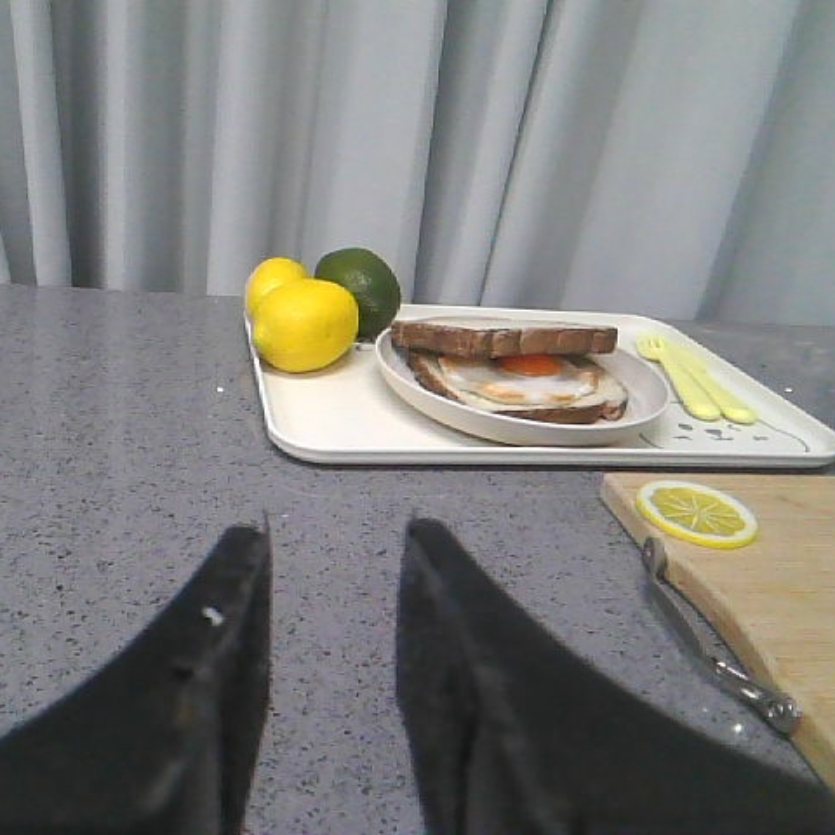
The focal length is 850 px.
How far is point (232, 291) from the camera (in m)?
0.766
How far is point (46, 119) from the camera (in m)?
0.689
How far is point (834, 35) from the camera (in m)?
0.789
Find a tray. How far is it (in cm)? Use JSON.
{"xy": [333, 416], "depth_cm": 54.1}
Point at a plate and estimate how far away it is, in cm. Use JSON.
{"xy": [649, 395], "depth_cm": 58.0}
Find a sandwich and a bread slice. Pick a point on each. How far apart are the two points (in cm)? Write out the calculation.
Sandwich: pixel (501, 366), depth ≈ 56.6 cm
Bread slice: pixel (475, 338), depth ≈ 53.8 cm
Difference across the image ≈ 2.8 cm
Depth difference = 56.6 - 53.8 = 2.8 cm
Total distance = sqrt(difference across the image^2 + depth difference^2) = sqrt(2.8^2 + 2.8^2) = 4.0 cm
